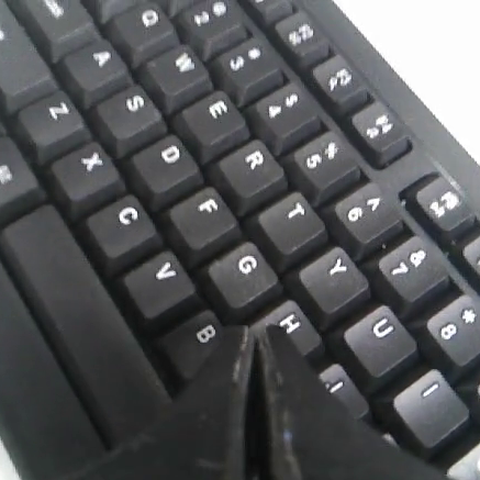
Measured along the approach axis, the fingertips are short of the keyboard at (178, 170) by 4.4 cm.
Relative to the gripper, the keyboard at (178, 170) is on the left.
